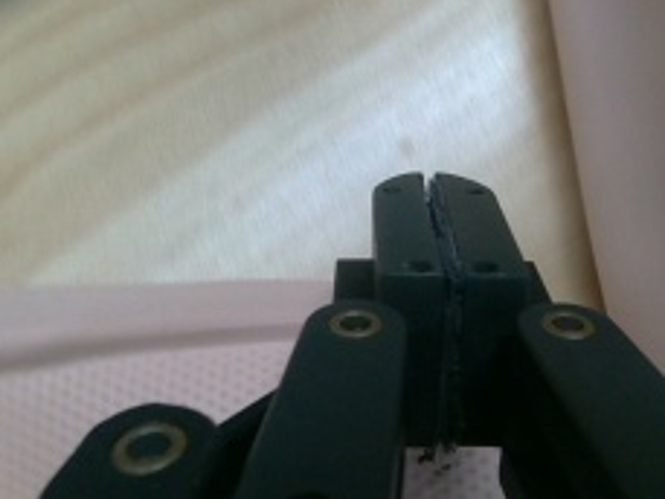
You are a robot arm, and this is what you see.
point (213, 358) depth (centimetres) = 13
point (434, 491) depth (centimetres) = 11
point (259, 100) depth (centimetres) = 14
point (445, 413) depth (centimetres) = 9
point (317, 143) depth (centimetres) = 14
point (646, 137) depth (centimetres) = 11
